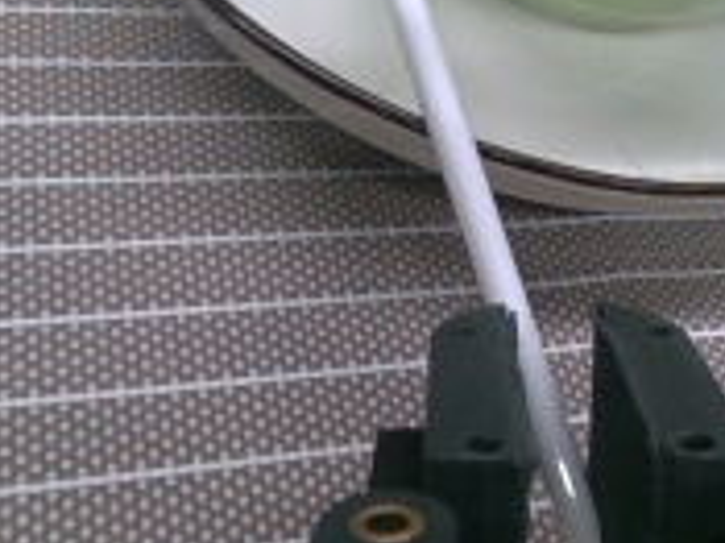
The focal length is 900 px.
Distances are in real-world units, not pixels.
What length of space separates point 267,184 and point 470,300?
0.040m

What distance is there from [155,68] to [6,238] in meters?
0.042

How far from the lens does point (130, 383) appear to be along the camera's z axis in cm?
13.4

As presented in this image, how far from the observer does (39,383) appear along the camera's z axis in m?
0.132

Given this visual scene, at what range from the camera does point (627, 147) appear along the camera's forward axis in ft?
0.533

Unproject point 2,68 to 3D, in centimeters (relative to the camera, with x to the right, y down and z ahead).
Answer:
(-6.0, -3.4, 16.1)

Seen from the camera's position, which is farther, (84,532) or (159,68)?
(159,68)

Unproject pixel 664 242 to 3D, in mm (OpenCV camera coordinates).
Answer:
(57, -5, 165)

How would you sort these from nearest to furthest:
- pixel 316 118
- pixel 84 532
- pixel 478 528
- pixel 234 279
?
pixel 478 528 < pixel 84 532 < pixel 234 279 < pixel 316 118

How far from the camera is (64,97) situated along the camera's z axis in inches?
6.29

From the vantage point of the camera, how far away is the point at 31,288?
0.140 meters

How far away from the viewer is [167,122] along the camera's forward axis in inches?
6.32

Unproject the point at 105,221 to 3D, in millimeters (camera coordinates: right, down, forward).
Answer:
(-40, -8, 148)

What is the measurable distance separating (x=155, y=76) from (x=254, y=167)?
0.026m

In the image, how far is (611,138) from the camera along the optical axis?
16.4 cm

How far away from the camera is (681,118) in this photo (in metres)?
0.171

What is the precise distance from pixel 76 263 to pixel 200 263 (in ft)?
0.061

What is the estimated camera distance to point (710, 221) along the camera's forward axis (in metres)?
0.169

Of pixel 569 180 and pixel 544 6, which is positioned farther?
pixel 544 6

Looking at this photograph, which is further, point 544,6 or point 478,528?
point 544,6

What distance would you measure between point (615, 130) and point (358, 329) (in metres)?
0.063

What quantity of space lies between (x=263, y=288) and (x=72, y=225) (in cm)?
3.1

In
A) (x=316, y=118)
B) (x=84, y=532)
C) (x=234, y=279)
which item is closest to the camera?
(x=84, y=532)
